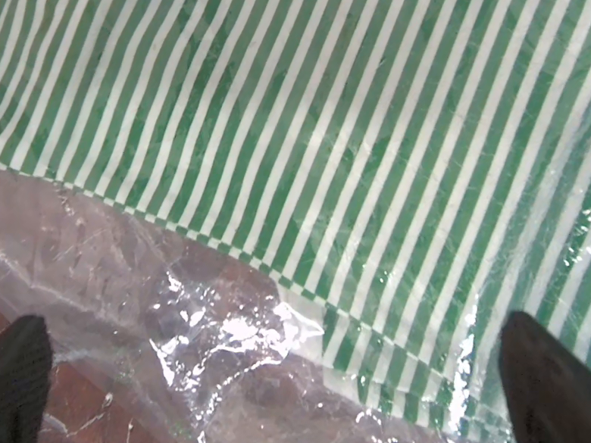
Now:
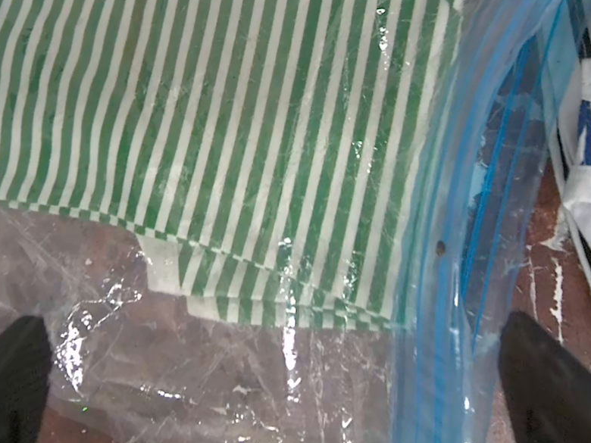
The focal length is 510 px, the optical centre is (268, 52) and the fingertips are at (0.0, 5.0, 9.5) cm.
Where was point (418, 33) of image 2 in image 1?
out of view
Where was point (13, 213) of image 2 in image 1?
[147, 226]
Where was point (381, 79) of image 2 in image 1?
[581, 185]
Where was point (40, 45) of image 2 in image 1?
[207, 60]
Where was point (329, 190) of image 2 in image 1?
[500, 293]
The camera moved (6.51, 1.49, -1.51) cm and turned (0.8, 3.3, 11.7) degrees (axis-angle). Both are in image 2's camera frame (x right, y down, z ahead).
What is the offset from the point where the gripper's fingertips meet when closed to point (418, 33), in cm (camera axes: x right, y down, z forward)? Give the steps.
In image 1: out of view, so can't triangulate
Estimated depth ≈ 20.9 cm
Right of the camera = (x - centre x) * depth / focal length = (418 - 268) * 20.9 / 510 = 6.1 cm
Down from the camera = (y - centre y) * depth / focal length = (33 - 52) * 20.9 / 510 = -0.8 cm
Offset = (right, down, depth) - fingertips = (6.1, -0.8, 20.9) - (0.0, 5.0, 9.5) = (6.1, -5.8, 11.4) cm
Would closing now pinch that exact spot? no
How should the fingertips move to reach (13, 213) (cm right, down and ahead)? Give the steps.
In image 1: (147, 226)
Lens distortion: small
Without the rotation = (147, 226) rotated by (-0.8, -3.3, -11.7) degrees = (155, 261)
Disparity in x = 155 - 13 = 142 px
Pixels from centre = 155 - 268 = -113 px
Depth = (focal length * move right - pixels from centre * move ahead) / disparity = (510 * 6.51 - (-113) * (-1.51)) / 142 = (3320.1 - 170.63) / 142 = 3149.47 / 142 = 22.2 cm
Right of the camera ≈ -11.1 cm
Down from the camera ≈ 6.6 cm
Offset = (right, down, depth) - fingertips = (-11.1, 6.6, 22.2) - (0.0, 5.0, 9.5) = (-11.1, 1.6, 12.7) cm
Would closing now pinch that exact spot? no
